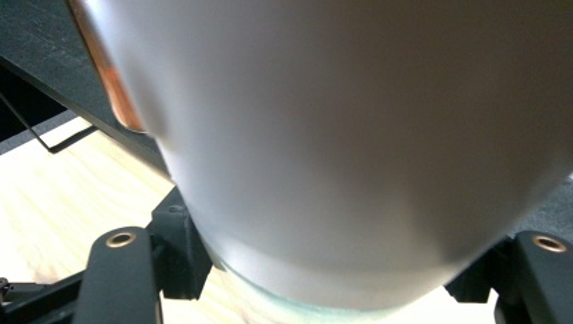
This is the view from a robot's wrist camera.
### Assess if pixel <312, 48> is at a larger distance from the camera than pixel <68, 238>. Reply YES or NO.
NO

### Measure the straight-line distance from pixel <44, 258> to pixel <106, 284>.
407 millimetres

### Say which is nearer to the lens: pixel <143, 305> or pixel <204, 294>.
pixel <143, 305>

### What's the distance to pixel <44, 258> from the camera position?
358 millimetres

### Next: pixel <106, 284> or pixel <68, 58>, which is closer to the camera?
pixel <106, 284>

